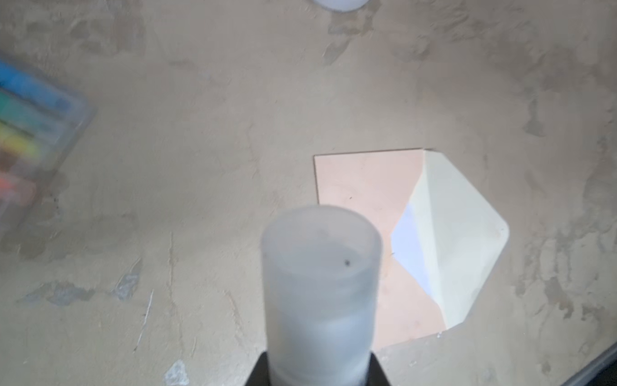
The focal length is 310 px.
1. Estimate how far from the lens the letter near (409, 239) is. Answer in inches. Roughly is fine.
approximately 11 inches
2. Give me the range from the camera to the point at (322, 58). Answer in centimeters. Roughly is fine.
approximately 28 centimeters
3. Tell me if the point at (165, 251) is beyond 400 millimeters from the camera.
no
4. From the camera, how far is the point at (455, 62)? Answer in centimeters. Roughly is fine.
approximately 32 centimeters
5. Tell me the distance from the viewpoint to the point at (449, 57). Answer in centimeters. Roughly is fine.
approximately 32 centimeters
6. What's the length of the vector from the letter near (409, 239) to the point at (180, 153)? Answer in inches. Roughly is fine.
approximately 8 inches
